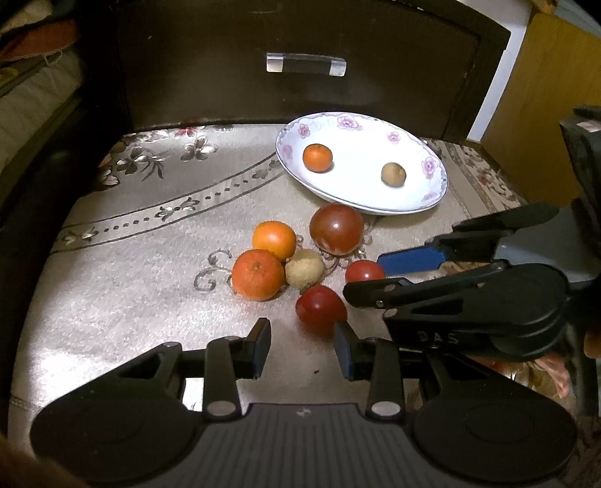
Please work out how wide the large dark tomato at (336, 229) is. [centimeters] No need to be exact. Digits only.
4
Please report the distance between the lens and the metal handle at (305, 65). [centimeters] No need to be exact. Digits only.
25
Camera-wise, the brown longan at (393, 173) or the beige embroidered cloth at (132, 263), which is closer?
beige embroidered cloth
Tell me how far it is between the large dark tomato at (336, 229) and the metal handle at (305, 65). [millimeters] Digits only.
199
